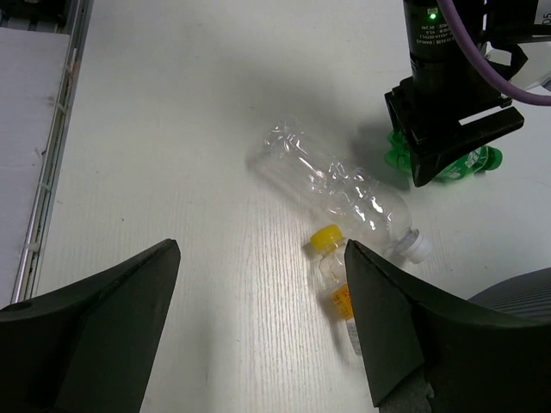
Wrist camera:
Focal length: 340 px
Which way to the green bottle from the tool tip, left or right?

right

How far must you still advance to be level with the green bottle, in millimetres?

241 millimetres

